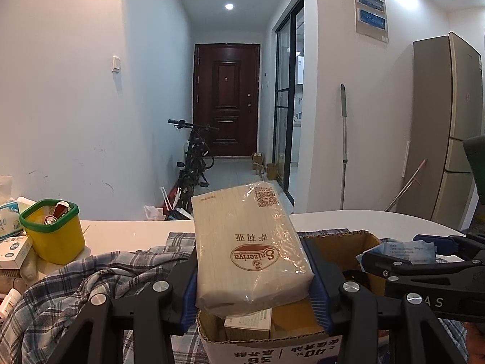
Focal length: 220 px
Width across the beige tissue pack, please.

4.9 centimetres.

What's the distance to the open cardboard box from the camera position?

13.8 centimetres.

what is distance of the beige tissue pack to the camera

10.0 centimetres.

